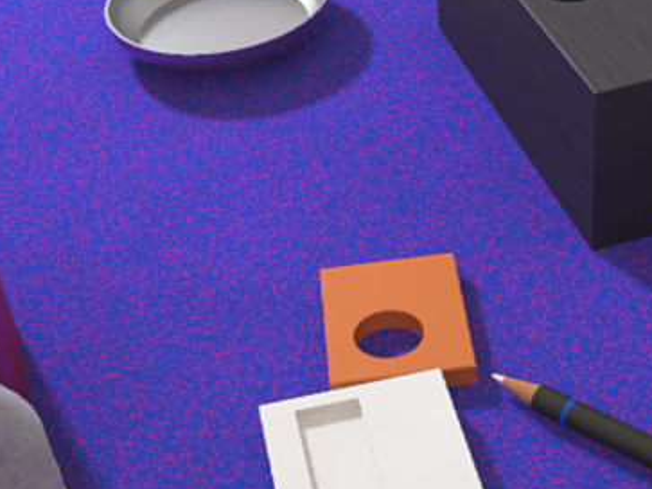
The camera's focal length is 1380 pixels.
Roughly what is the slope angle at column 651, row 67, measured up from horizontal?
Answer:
1 degree.
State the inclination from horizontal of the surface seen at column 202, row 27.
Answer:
0 degrees.
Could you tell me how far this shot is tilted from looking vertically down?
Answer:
52 degrees.
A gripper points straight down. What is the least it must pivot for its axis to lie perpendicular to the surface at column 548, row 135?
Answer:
90 degrees.
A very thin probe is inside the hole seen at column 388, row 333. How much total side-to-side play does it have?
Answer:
2.6 centimetres.
